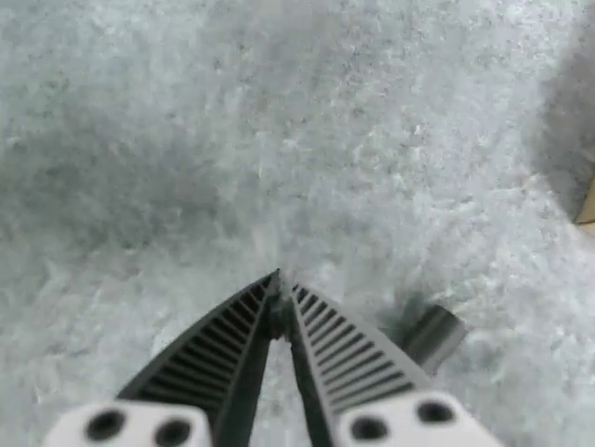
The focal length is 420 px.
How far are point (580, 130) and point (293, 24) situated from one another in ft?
0.518

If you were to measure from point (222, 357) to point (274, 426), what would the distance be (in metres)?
0.088

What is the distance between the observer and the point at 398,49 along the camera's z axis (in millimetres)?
215

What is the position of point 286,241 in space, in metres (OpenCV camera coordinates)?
(-0.005, 0.008, 0.185)

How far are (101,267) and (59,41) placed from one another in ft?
0.351

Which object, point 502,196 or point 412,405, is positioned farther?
point 502,196

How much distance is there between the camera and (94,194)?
0.179 metres

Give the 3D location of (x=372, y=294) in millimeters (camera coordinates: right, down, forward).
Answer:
(33, 32, 186)

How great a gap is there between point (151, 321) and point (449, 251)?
0.135 meters

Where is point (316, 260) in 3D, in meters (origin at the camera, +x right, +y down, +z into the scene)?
(0.009, 0.017, 0.185)

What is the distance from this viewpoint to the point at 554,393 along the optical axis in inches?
7.37

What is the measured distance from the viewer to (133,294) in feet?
0.566

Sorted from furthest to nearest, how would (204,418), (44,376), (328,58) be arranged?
1. (328,58)
2. (44,376)
3. (204,418)

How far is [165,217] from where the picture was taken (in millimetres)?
181

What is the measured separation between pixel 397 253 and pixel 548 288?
0.244ft

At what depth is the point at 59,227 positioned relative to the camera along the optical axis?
17.5 centimetres

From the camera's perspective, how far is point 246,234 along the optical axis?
0.184 metres

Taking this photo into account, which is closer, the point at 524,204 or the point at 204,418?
the point at 204,418

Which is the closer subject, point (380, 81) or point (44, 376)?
point (44, 376)

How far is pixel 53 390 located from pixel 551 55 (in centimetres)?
28.6

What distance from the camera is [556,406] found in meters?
0.186

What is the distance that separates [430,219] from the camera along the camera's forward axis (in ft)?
0.646

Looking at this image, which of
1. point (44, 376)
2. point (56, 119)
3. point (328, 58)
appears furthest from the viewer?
point (328, 58)
